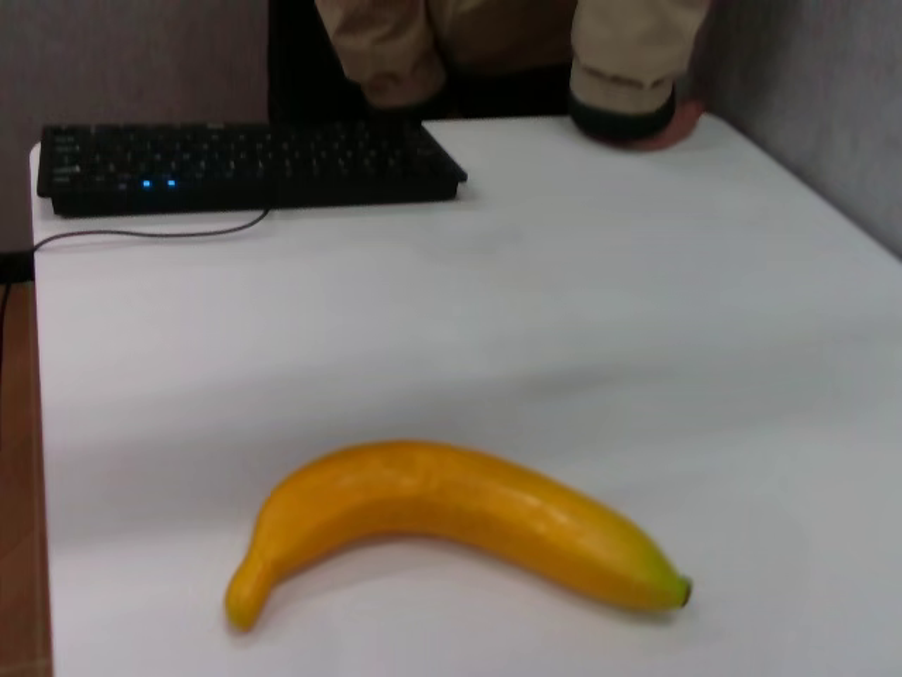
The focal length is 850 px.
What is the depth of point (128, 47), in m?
1.320
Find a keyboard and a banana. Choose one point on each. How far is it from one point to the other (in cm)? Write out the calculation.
Keyboard: at (102, 169), depth ~ 55.3 cm
Banana: at (468, 497), depth ~ 36.9 cm
Offset in the image plane ~ 29.3 cm
Depth offset = 55.3 - 36.9 = 18.4 cm
Straight-line distance = sqrt(offset in the image plane**2 + depth offset**2) = sqrt(29.3**2 + 18.4**2) = 34.6 cm
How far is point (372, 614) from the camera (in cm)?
35.5
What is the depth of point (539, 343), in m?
0.507
